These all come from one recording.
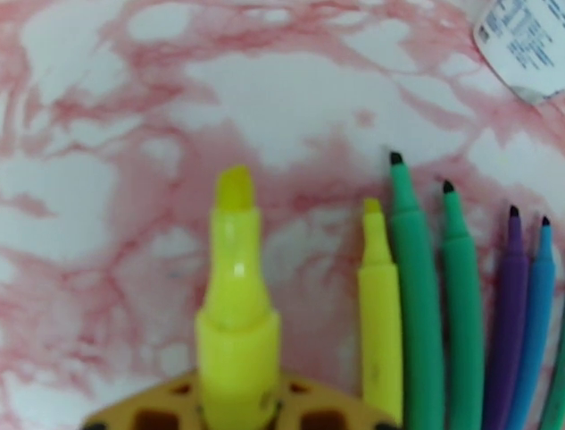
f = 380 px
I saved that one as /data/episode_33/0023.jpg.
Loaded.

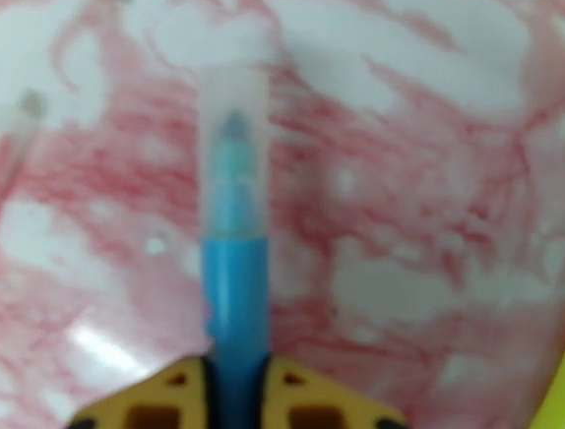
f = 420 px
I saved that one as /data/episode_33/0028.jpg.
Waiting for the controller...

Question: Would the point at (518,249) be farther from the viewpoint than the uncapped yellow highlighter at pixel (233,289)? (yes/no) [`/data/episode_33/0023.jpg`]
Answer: Yes.

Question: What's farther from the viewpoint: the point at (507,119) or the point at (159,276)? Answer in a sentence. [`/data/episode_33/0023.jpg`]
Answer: The farther one is the point at (507,119).

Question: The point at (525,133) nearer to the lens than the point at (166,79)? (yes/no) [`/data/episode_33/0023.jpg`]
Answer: No.

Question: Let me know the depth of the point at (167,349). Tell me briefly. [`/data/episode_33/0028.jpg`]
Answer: Estimated at 11.8cm.

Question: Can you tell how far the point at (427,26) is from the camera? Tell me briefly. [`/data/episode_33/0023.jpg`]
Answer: Close to 18.0cm.

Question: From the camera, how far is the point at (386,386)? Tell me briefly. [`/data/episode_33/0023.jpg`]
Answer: Around 11.9cm.

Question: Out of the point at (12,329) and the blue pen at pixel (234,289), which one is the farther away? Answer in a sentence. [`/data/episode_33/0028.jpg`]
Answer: That's the point at (12,329).

